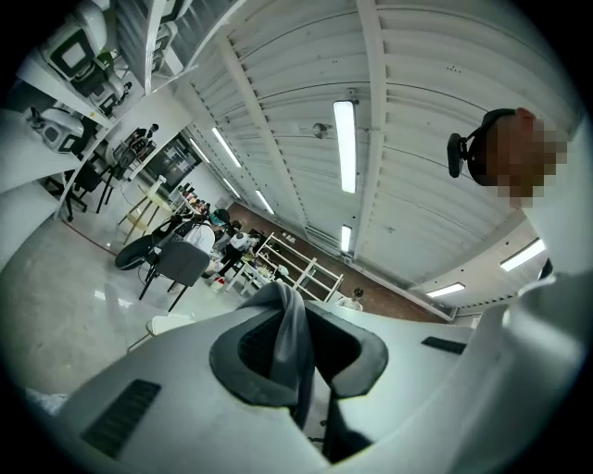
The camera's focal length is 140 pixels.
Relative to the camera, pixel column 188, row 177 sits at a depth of 4379 millimeters.
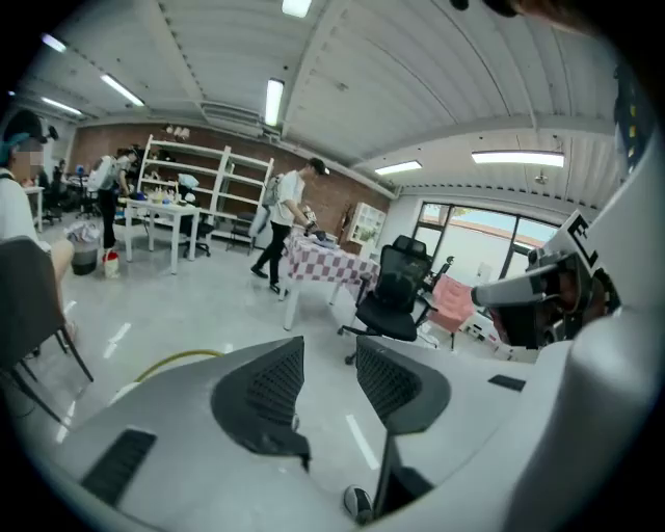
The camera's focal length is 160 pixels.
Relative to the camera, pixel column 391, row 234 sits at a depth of 5106 millimeters.
